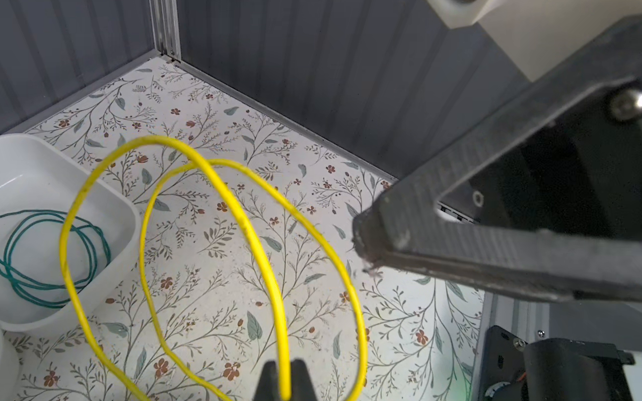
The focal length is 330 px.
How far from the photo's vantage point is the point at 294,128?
647 millimetres

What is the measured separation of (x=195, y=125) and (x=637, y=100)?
0.566m

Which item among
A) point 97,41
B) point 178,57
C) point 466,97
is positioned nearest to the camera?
point 466,97

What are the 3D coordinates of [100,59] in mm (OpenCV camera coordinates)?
(-415, -248, 576)

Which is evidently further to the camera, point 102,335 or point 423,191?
point 102,335

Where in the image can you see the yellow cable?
(253, 246)

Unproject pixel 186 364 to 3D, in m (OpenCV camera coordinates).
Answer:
(-0.148, 0.167, 0.356)

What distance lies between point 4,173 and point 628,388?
69.2 cm

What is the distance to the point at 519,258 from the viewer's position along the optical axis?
8.6cm

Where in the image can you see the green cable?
(37, 252)

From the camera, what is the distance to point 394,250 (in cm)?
8.9

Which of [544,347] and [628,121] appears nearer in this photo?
[628,121]

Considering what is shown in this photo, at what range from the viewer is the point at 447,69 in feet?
1.654

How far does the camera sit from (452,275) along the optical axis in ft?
0.312

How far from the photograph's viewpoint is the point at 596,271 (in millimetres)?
84

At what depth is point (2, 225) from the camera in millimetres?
380

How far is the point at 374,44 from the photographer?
523 mm

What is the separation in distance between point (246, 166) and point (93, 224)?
9.16 inches

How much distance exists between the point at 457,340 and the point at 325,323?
0.174m
